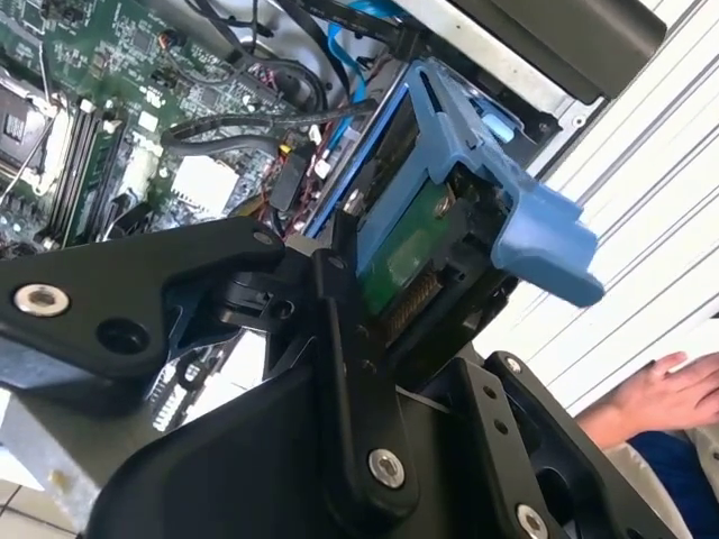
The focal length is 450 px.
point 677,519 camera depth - 0.574m
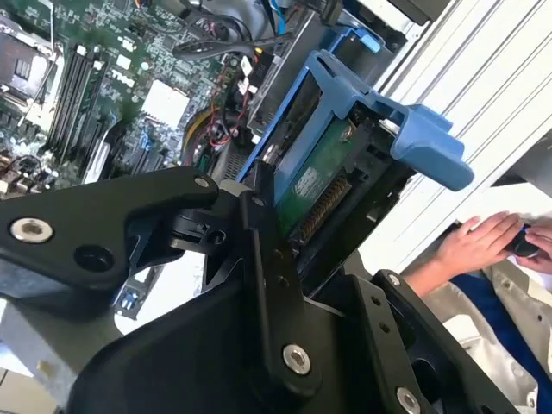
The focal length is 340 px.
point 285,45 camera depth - 0.291m
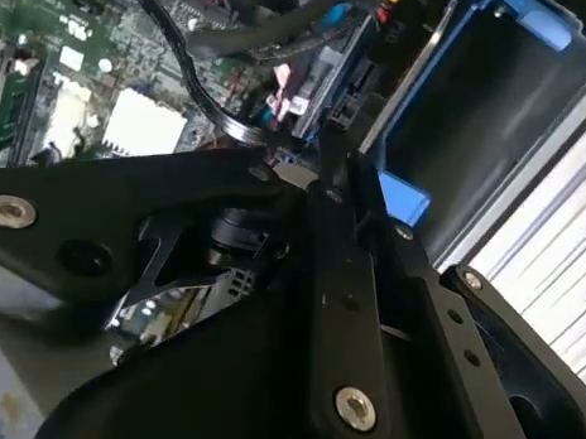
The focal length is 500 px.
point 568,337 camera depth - 0.397m
